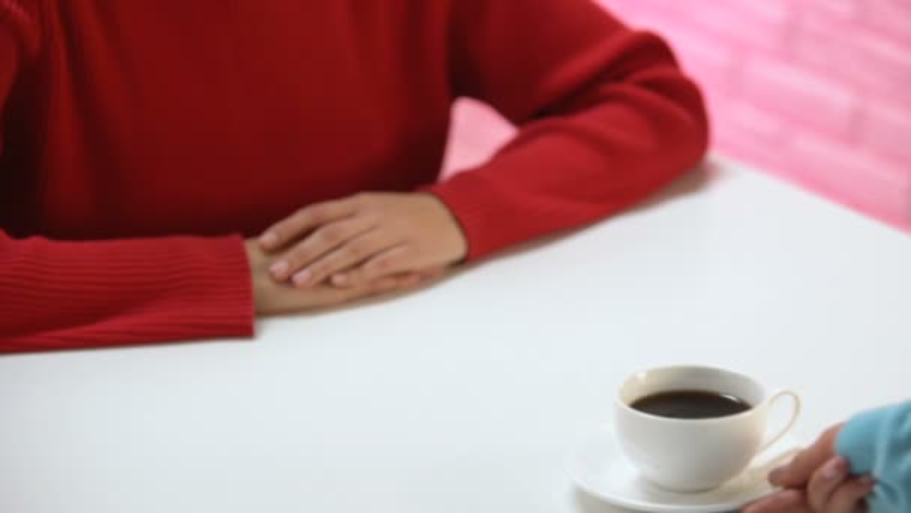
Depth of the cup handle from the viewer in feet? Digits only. 4.2
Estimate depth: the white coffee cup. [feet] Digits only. 4.0
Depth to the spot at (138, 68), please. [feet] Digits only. 5.3
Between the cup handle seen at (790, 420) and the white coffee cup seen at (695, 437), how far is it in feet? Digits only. 0.3
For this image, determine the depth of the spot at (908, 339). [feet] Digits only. 4.8
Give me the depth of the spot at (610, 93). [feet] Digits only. 5.9
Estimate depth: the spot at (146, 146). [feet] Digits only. 5.5
